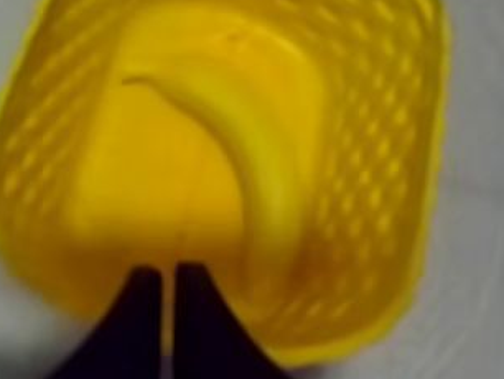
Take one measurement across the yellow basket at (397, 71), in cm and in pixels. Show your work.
True size ≈ 18.2 cm
Opposite edges: (14, 63), (440, 164)
Apparent size = √((440 − 14)² + (164 − 63)²) = 438 px
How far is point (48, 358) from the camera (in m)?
0.308
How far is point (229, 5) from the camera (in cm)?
36.3
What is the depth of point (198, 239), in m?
0.337
